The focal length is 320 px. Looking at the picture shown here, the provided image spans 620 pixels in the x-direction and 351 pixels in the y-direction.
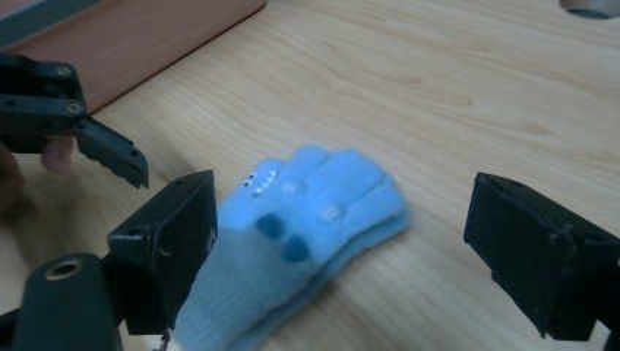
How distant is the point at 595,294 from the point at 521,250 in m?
0.015

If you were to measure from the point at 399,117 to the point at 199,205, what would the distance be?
0.174 m

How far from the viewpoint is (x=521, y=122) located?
0.207 metres

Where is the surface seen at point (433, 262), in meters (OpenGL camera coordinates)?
(0.065, -0.045, -0.164)

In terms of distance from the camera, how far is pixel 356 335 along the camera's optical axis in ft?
0.491

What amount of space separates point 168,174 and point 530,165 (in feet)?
0.764

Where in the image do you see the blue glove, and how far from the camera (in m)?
(293, 242), 0.153 m

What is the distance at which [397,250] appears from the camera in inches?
6.69

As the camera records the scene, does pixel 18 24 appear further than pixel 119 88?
No

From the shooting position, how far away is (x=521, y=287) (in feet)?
0.249

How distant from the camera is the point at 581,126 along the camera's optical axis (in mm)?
199

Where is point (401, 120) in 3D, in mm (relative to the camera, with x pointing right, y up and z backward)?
(65, 39, -222)

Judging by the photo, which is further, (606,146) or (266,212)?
(606,146)

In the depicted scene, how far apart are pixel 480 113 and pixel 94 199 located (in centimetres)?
27.2

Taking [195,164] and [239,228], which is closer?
[239,228]

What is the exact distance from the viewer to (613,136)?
191 mm

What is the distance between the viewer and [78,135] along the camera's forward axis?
15.4 cm

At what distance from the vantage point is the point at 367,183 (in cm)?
17.3
